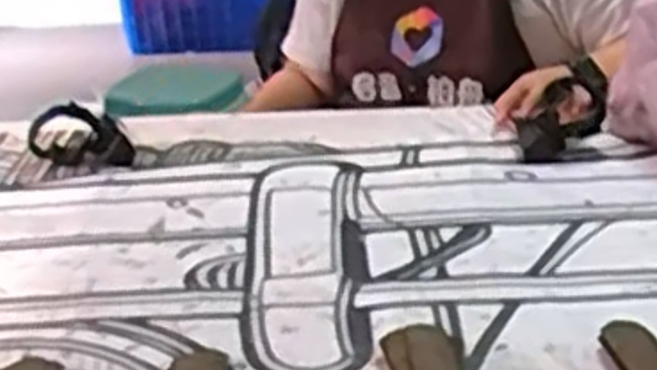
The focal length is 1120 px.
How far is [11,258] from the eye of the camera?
3.440ft

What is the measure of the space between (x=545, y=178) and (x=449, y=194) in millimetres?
110

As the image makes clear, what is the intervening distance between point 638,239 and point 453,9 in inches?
24.63

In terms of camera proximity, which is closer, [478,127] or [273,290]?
[273,290]

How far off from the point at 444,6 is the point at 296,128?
343mm

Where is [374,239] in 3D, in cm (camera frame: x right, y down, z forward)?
(4.4, 5.1, 104.9)

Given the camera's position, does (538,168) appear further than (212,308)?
Yes

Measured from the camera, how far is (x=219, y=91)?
282.5 centimetres

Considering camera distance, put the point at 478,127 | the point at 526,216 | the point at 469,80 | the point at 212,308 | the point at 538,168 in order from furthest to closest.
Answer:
the point at 469,80, the point at 478,127, the point at 538,168, the point at 526,216, the point at 212,308

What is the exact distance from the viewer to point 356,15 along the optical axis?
166.0cm

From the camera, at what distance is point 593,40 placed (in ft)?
4.917

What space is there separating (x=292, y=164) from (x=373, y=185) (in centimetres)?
10.9

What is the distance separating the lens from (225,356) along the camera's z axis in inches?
32.85

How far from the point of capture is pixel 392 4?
1.623m

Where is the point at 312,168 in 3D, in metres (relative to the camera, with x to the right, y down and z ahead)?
(-0.018, -0.019, 1.232)

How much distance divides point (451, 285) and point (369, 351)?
137 millimetres

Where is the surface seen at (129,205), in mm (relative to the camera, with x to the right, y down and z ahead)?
(-208, 21, 1165)

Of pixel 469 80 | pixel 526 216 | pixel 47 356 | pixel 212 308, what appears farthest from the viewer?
pixel 469 80

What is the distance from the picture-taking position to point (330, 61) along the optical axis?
5.550 ft

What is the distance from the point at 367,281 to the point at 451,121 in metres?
0.485

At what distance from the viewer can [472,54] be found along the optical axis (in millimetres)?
1540

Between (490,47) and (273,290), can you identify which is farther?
(490,47)

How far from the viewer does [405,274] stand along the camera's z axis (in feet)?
3.185
